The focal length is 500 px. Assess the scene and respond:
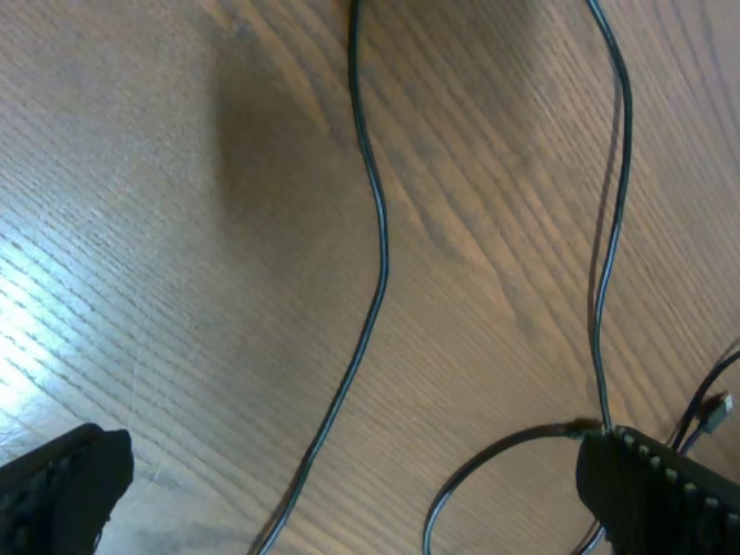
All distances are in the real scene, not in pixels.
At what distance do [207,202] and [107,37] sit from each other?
0.077m

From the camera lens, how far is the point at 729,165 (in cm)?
35.2

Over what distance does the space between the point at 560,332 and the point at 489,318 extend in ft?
0.187

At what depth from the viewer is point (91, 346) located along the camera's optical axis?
0.223 meters

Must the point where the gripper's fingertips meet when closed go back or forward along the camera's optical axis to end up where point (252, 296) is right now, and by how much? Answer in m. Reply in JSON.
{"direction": "forward", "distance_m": 0.151}

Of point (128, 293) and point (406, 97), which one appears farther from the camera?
point (406, 97)

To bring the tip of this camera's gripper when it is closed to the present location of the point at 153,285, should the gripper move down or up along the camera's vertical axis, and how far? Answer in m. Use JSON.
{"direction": "up", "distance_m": 0.030}

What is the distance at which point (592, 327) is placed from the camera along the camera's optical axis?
0.335m

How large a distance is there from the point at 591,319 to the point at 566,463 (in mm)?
105

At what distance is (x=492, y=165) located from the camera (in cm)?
28.1

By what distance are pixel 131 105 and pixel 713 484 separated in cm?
22.8

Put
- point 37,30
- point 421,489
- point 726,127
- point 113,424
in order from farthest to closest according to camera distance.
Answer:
point 726,127, point 421,489, point 113,424, point 37,30

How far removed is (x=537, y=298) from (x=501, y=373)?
0.052 metres

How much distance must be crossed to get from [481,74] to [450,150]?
4.3 cm

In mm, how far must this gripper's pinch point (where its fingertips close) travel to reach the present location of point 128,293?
170

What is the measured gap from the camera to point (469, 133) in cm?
27.2

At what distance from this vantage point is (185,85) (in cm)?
21.6

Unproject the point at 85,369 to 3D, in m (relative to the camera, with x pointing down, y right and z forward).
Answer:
(0.042, -0.130, 0.224)

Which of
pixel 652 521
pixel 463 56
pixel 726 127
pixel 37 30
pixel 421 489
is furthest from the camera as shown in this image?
pixel 726 127

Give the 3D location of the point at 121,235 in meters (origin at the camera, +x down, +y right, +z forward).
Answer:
(-0.019, -0.110, 0.218)

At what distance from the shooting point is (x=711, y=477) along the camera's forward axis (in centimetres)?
7.3

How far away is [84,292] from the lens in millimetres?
217

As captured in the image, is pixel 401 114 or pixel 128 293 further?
pixel 401 114

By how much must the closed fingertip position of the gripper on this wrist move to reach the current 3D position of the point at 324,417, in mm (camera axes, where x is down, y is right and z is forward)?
(43, -22, 179)

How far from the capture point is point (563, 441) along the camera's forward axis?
13.66 inches

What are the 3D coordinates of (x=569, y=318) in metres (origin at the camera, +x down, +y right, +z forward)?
(0.026, 0.129, 0.326)
